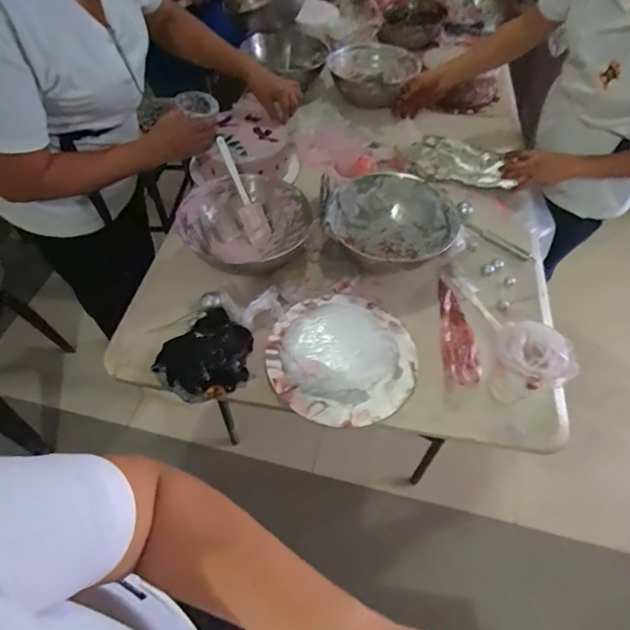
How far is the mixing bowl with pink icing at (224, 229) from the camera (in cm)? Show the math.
Edge pixels: (174, 222), (311, 222)
Physical size: about 26.5 cm
Size in the image = 311 - 174 = 137 px
Focal length: about 460 px
Depth = focal length * physical size / size in the image = 460 * 26.5 / 137 = 89.0 cm
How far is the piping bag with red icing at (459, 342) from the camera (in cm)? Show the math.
Edge pixels: (441, 278), (454, 389)
Physical size: about 19.1 cm
Size in the image = sqrt((454 - 441)^2 + (389 - 278)^2) = 112 px
Depth = focal length * physical size / size in the image = 460 * 19.1 / 112 = 78.4 cm
